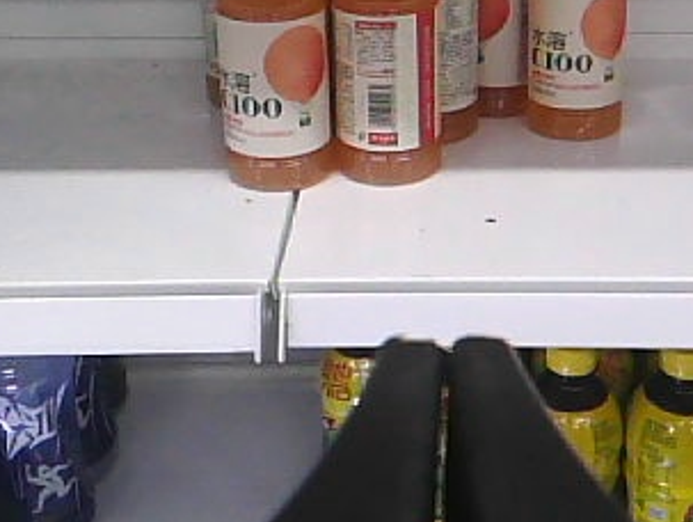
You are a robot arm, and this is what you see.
pixel [273, 328] z-depth (centimeters) = 58
pixel [673, 1] z-depth (centimeters) = 83
pixel [122, 410] z-depth (centimeters) = 98
pixel [373, 234] observed depth (centimeters) = 62
estimated 3D distance, pixel [373, 234] to pixel [442, 239] (centimeters) = 4
viewer distance to pixel [481, 303] (centimeters) = 57
